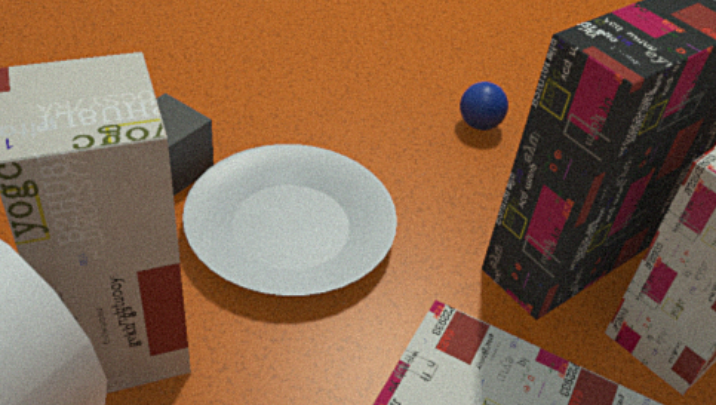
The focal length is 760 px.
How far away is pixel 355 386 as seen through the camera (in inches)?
18.89

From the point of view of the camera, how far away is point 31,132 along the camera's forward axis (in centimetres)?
33.9

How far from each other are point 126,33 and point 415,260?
0.38 meters

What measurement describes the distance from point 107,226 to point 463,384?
9.67 inches

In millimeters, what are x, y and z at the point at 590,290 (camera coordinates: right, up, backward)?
(170, -64, -556)

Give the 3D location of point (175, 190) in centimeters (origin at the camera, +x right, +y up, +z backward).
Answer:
(-13.9, 0.9, -58.4)

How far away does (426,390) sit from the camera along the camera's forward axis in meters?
0.48

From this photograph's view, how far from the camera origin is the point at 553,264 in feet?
1.62

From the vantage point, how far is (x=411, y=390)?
481 millimetres

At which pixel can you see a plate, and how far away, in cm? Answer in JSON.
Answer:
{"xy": [289, 220], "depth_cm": 57.3}

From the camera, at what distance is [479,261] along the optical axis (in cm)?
56.6

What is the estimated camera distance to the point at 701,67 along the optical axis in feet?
1.43

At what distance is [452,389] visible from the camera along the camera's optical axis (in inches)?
19.07
